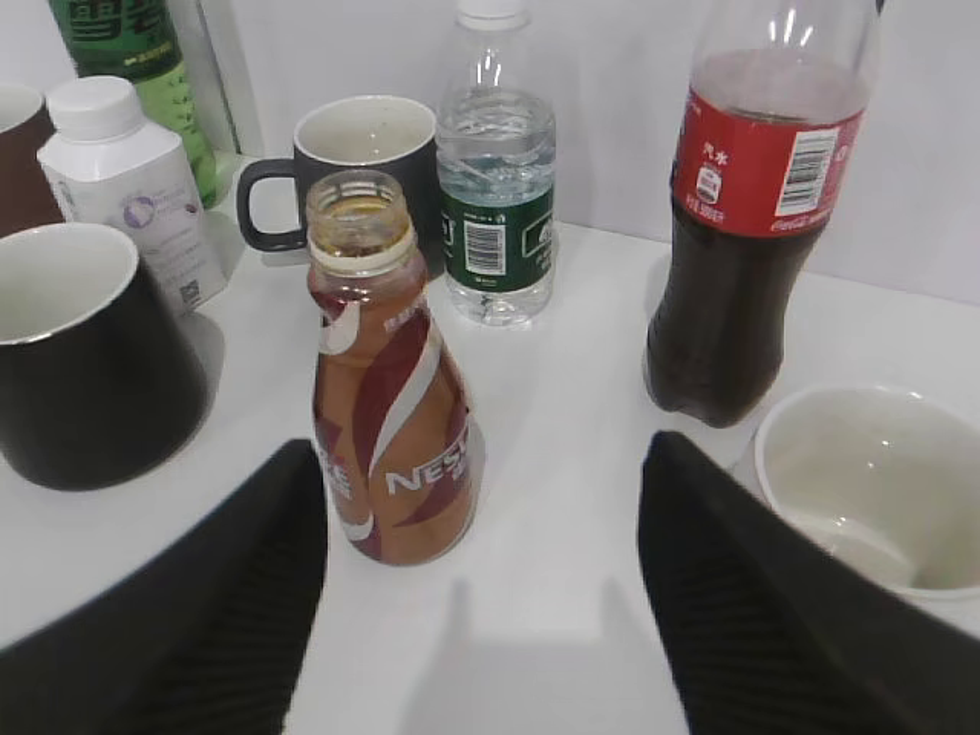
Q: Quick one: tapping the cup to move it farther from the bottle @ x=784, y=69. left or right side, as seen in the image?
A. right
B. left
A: A
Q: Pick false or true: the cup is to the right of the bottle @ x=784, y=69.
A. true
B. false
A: B
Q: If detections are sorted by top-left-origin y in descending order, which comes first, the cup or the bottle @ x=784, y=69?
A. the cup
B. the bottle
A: A
